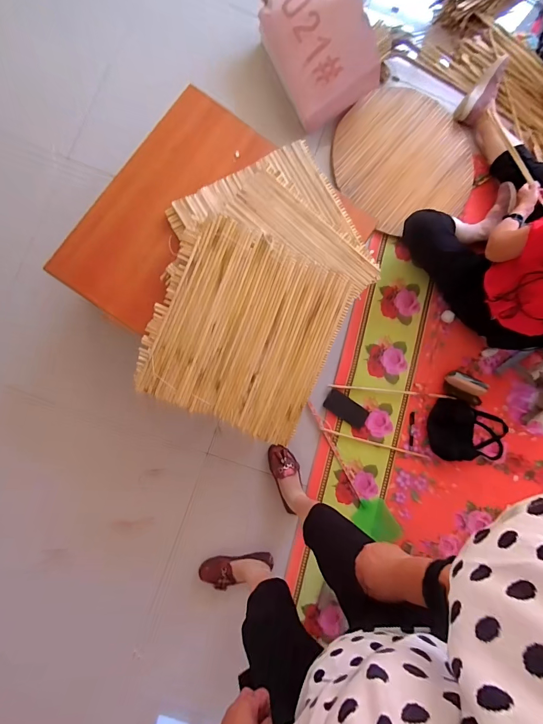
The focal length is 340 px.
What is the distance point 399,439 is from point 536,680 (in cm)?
119.2

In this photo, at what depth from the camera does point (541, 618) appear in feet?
0.61

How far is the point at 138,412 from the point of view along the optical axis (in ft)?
3.89

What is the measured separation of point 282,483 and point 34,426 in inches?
41.38

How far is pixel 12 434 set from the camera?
4.445 ft

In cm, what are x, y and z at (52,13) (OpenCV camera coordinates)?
(-89.0, -141.6, 140.1)

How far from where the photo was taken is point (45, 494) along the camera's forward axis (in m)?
1.57

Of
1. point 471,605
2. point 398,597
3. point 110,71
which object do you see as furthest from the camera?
point 110,71

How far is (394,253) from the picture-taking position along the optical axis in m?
1.31

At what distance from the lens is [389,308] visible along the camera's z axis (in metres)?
1.31

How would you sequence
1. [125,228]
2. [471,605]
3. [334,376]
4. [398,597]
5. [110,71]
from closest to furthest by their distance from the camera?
1. [471,605]
2. [398,597]
3. [125,228]
4. [334,376]
5. [110,71]

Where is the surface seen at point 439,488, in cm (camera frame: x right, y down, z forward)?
(61.3, 46.2, 125.9)

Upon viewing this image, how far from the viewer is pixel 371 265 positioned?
100.2 cm

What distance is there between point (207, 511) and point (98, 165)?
1538 millimetres

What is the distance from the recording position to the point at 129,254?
1021 millimetres

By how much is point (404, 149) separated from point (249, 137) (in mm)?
675

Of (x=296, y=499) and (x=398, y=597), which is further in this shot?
(x=296, y=499)

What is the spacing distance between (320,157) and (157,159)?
62.6 cm

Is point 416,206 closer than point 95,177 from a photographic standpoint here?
Yes

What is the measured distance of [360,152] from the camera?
1344mm

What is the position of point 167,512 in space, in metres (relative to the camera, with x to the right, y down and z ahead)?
(-0.373, 0.540, 1.232)

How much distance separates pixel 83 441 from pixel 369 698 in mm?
1669

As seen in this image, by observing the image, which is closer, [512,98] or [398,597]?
[398,597]
